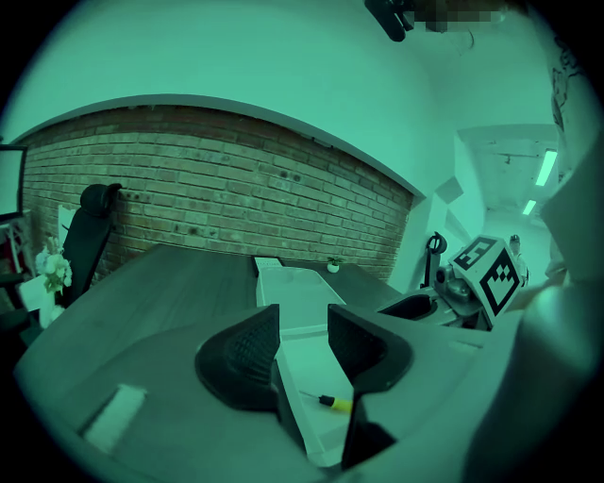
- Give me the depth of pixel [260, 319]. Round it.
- 3 inches
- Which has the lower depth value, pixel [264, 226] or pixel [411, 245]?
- pixel [264, 226]
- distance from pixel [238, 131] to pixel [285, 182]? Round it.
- 13 inches
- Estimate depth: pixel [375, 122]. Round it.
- 24 inches
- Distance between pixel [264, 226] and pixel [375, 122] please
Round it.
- 33 inches
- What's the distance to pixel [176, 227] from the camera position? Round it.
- 21 inches
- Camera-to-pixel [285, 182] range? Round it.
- 27 inches
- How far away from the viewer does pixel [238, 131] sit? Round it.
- 21 inches
